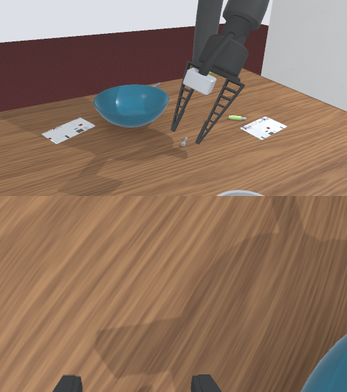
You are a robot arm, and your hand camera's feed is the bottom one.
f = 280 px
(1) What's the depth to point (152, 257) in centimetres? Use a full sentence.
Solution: Measured from the camera, point (152, 257) is 13.9 centimeters away.
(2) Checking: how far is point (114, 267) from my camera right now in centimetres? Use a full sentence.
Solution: The picture puts point (114, 267) at a depth of 13.2 centimeters.
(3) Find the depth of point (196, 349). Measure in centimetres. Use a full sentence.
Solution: In this image, the depth of point (196, 349) is roughly 14.3 centimeters.
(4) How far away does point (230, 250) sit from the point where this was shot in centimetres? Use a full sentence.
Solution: The distance from the camera to point (230, 250) is 15.6 centimeters.
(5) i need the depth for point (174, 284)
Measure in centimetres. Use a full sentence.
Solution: From the lens, point (174, 284) is about 14.2 centimeters away.
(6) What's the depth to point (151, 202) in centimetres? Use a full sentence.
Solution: The camera depth at point (151, 202) is 14.2 centimeters.
